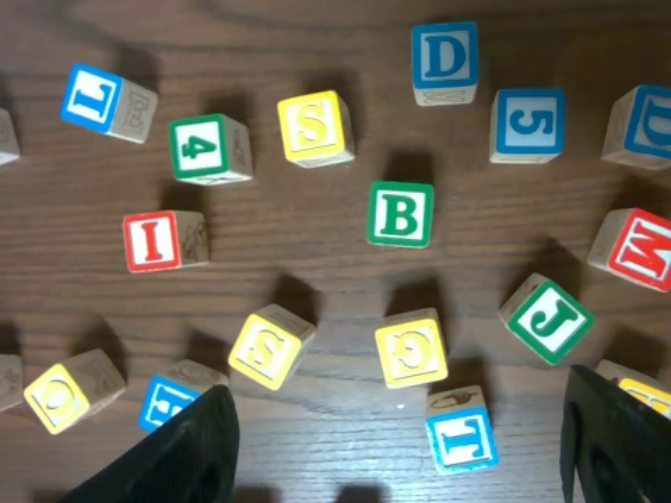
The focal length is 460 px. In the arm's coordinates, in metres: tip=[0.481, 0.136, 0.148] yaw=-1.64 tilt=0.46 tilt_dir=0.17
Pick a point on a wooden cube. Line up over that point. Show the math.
Wooden cube: pixel (78, 386)
Spot straight below the gripper: (418, 326)
Offset right in the picture ≈ -0.181 m
Offset up in the picture ≈ -0.038 m
Picture right, in the arm's axes = (cos(yaw), sin(yaw)) = (cos(-1.64), sin(-1.64)) = (-0.069, -0.998)
Picture up, in the arm's axes = (-sin(yaw), cos(yaw)) = (0.998, -0.069)
Move = offset right × picture right + offset up × picture up = -0.181 × (-0.069, -0.998) + (-0.038) × (0.998, -0.069) = (-0.025, 0.183) m
New position = tip + move = (0.481, 0.136) + (-0.025, 0.183) = (0.456, 0.319) m
Distance to move = √((-0.025)² + 0.183²) = 0.185 m
Lined up already (within 0.02 m)? 0.185 ≥ 0.02, so no
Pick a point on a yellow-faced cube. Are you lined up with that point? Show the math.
Yellow-faced cube: pixel (408, 334)
Spot straight below the gripper: (418, 326)
Offset right in the picture ≈ -0.004 m
Offset up in the picture ≈ -0.004 m
Picture right, in the arm's axes = (cos(yaw), sin(yaw)) = (cos(-1.64), sin(-1.64)) = (-0.069, -0.998)
Picture up, in the arm's axes = (-sin(yaw), cos(yaw)) = (0.998, -0.069)
Move = offset right × picture right + offset up × picture up = -0.004 × (-0.069, -0.998) + (-0.004) × (0.998, -0.069) = (-0.004, 0.004) m
New position = tip + move = (0.481, 0.136) + (-0.004, 0.004) = (0.477, 0.140) m
Distance to move = √((-0.004)² + 0.004²) = 0.006 m
Lined up (within 0.02 m)? 0.006 < 0.02, so yes
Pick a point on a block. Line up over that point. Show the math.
Block: pixel (657, 119)
Spot straight below the gripper: (418, 326)
Offset right in the picture ≈ 0.107 m
Offset up in the picture ≈ 0.095 m
Picture right, in the arm's axes = (cos(yaw), sin(yaw)) = (cos(-1.64), sin(-1.64)) = (-0.069, -0.998)
Picture up, in the arm's axes = (-sin(yaw), cos(yaw)) = (0.998, -0.069)
Move = offset right × picture right + offset up × picture up = 0.107 × (-0.069, -0.998) + 0.095 × (0.998, -0.069) = (0.087, -0.113) m
New position = tip + move = (0.481, 0.136) + (0.087, -0.113) = (0.568, 0.023) m
Distance to move = √(0.087² + (-0.113)²) = 0.143 m
Lined up already (within 0.02 m)? 0.143 ≥ 0.02, so no
